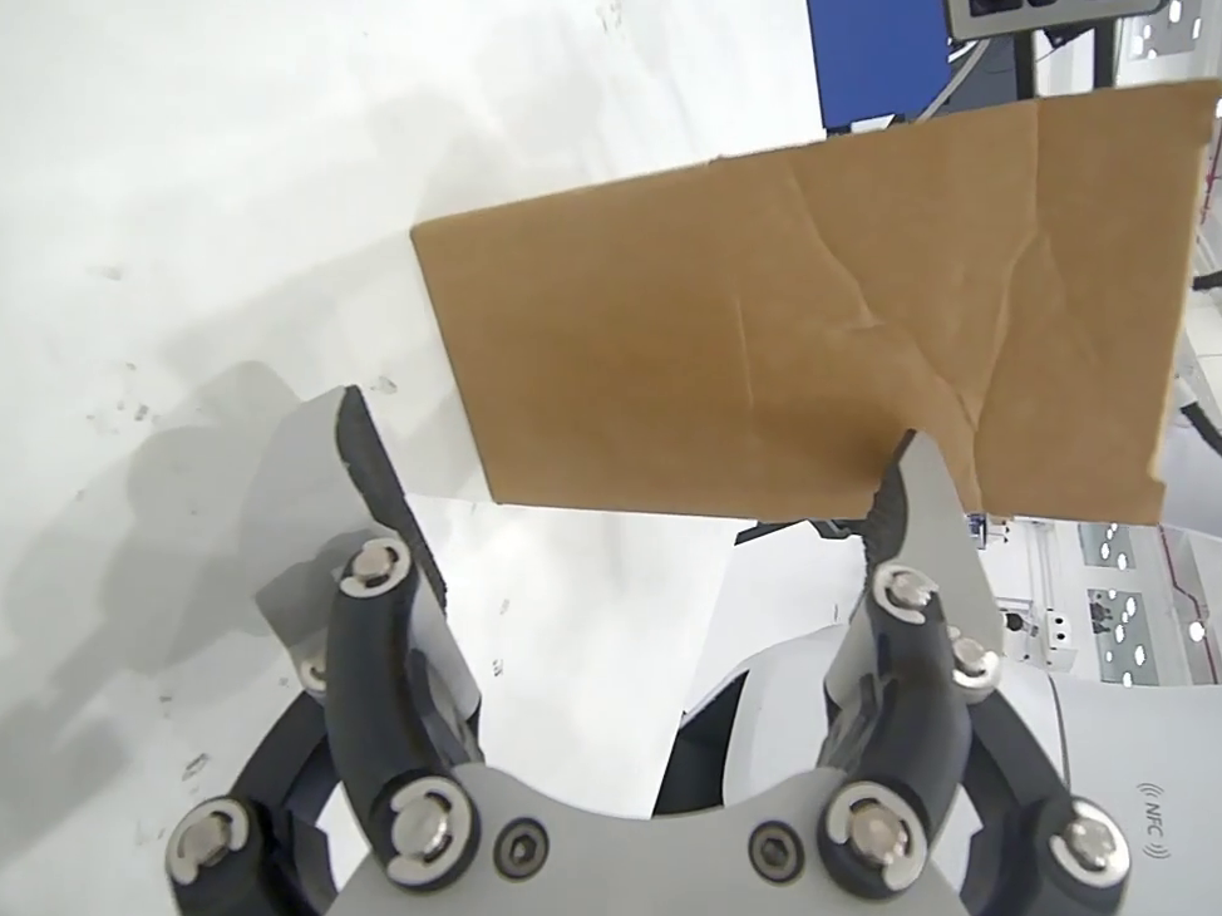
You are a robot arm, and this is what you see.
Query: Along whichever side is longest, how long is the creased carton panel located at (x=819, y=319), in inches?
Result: 6.2 inches.
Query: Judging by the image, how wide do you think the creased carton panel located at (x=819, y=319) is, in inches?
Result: 3.2 inches.
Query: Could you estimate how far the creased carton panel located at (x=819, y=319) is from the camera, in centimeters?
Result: 12.3 centimeters.
